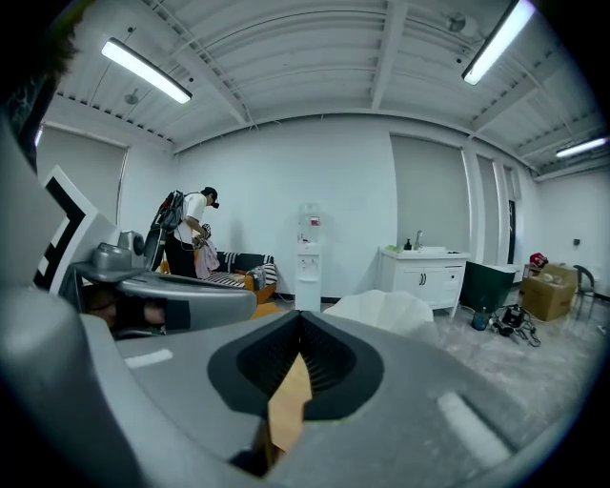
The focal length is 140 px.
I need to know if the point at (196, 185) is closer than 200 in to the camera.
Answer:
Yes.
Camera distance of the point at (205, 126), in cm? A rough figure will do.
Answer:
183 cm.
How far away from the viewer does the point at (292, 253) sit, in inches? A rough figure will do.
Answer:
75 in.
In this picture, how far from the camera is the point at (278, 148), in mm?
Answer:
1845 mm.
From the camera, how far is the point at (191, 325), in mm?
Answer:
73 mm.
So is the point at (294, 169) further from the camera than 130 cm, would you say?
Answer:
Yes.
